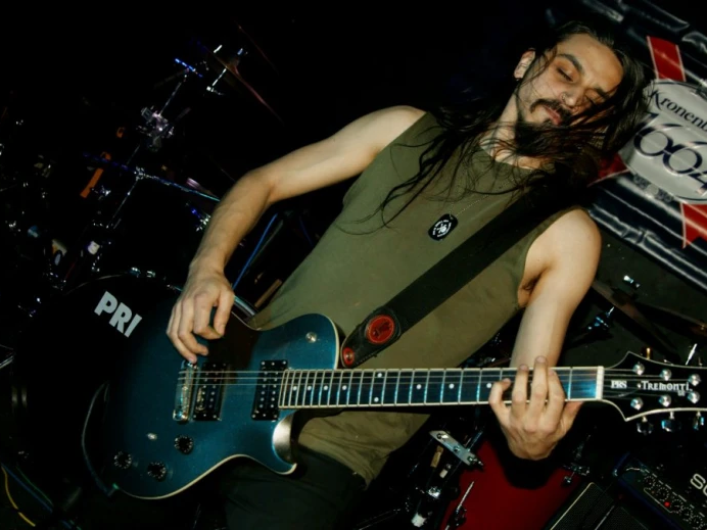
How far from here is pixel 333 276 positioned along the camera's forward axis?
87.0 inches

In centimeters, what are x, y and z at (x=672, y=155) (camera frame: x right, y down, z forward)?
(264, -91, 420)

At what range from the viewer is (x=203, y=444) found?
78.5 inches

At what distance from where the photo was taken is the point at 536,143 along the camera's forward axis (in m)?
2.30

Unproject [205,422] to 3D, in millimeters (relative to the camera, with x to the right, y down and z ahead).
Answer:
(-591, 629, 2034)

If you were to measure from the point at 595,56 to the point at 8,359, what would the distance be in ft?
13.2

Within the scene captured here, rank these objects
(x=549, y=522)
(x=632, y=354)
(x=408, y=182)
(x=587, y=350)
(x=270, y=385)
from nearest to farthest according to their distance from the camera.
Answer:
(x=632, y=354)
(x=270, y=385)
(x=408, y=182)
(x=549, y=522)
(x=587, y=350)

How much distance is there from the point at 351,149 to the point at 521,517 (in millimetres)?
2508

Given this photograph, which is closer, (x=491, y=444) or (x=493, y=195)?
(x=493, y=195)

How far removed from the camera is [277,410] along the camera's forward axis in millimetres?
1914

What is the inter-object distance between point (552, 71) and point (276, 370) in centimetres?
183

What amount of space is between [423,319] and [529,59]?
1.58 m

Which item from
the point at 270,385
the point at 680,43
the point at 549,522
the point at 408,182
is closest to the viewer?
the point at 270,385

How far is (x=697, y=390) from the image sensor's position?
159cm

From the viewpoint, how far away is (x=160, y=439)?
2.10m

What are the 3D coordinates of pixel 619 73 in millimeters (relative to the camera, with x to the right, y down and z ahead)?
(1249, -902, 2383)

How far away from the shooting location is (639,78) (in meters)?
2.46

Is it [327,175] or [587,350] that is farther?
[587,350]

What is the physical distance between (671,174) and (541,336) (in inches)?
123

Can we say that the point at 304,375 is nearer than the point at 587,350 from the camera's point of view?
Yes

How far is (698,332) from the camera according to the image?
3.03 m

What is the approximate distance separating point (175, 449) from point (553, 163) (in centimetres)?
205

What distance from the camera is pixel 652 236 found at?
4384 millimetres
